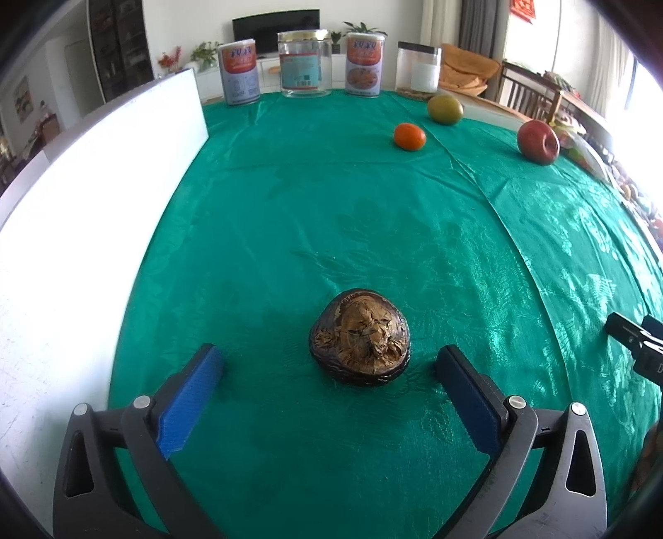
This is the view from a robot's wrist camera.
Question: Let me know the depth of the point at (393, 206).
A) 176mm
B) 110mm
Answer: A) 176mm

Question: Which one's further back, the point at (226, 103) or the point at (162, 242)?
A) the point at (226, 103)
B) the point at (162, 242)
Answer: A) the point at (226, 103)

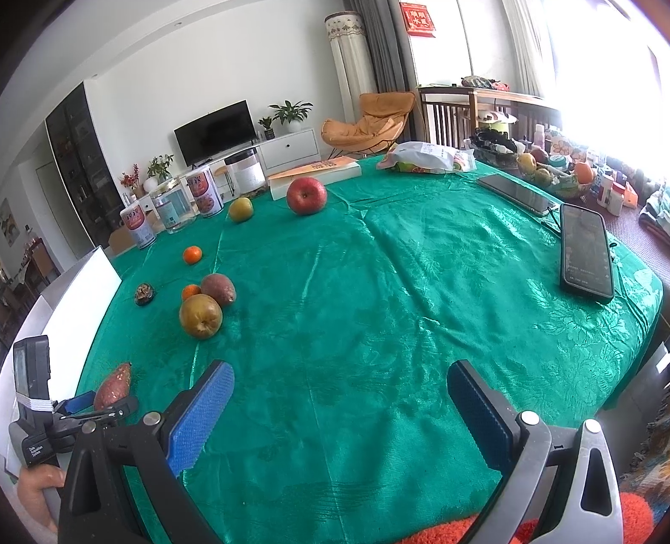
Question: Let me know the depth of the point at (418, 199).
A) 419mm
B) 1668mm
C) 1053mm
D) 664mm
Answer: A) 419mm

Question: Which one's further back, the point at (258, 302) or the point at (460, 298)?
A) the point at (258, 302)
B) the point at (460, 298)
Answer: A) the point at (258, 302)

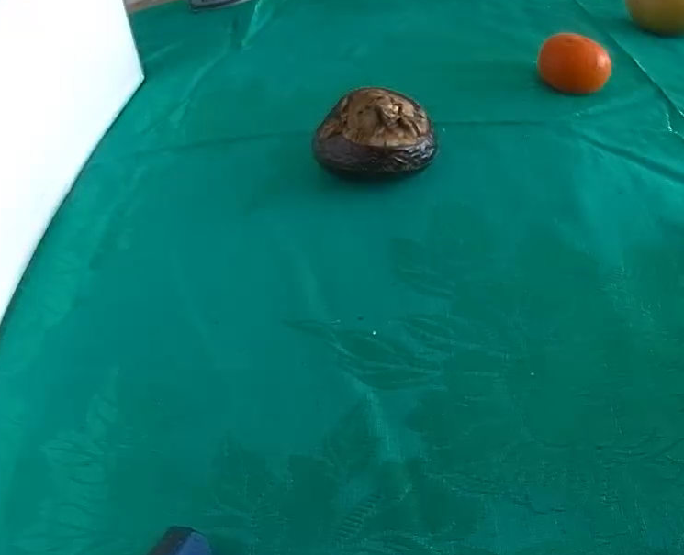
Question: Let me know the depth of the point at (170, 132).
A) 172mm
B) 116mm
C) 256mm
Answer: C) 256mm

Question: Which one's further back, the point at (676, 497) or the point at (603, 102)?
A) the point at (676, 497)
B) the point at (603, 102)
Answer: B) the point at (603, 102)

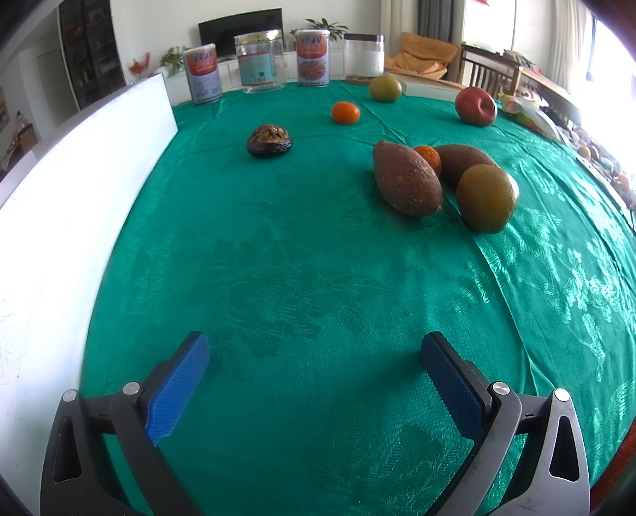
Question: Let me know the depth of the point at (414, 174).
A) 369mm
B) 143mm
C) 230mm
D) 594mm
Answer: B) 143mm

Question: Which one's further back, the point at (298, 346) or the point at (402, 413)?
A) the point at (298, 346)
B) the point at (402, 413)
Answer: A) the point at (298, 346)

